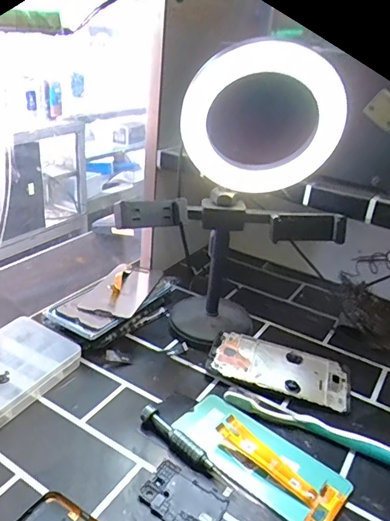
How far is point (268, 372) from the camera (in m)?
0.513
